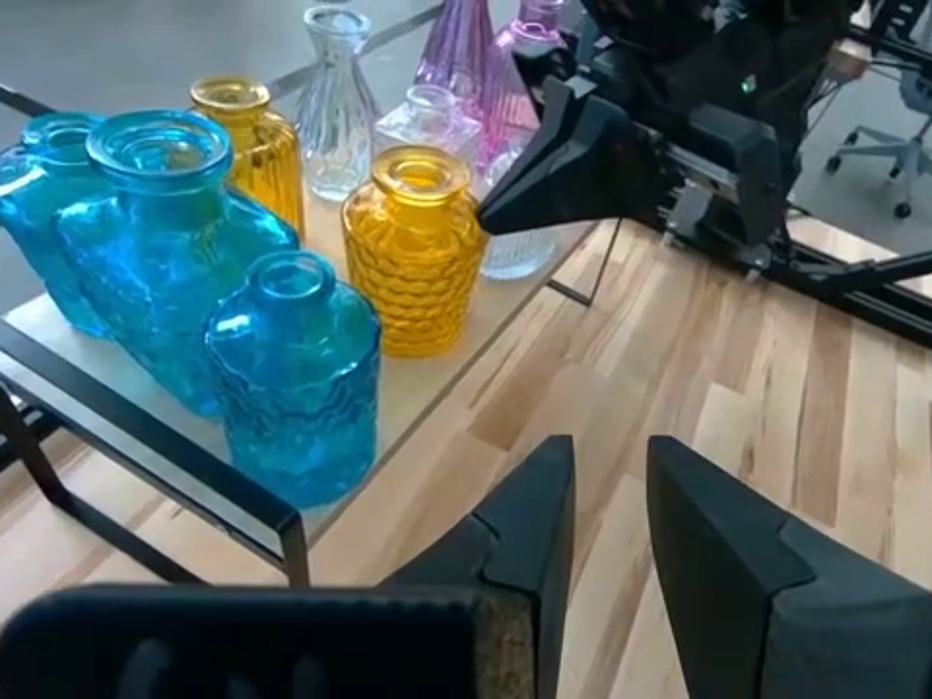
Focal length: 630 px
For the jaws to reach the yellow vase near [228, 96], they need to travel 17.6 cm left, 7.0 cm up and 23.6 cm forward.
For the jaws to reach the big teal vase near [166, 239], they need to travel 15.4 cm left, 1.7 cm up and 13.0 cm forward.
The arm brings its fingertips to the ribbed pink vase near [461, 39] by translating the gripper 8.5 cm left, 11.6 cm up and 41.1 cm forward.
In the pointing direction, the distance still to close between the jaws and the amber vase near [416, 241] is 20.7 cm.
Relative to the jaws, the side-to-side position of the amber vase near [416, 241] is 8.1 cm left.
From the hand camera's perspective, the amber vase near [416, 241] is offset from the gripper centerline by 0.3 cm up.
